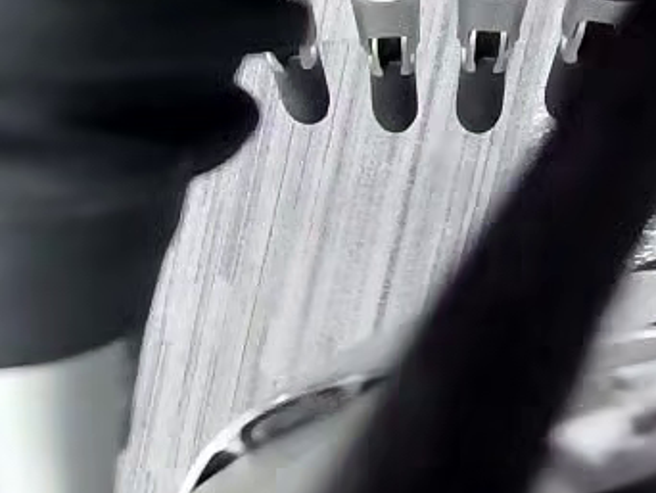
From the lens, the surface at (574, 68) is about 5 in away.
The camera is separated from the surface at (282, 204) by 30 in.
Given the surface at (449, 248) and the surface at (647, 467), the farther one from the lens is the surface at (449, 248).
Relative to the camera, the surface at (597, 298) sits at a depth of 3 in.
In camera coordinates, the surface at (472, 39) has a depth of 6 in.
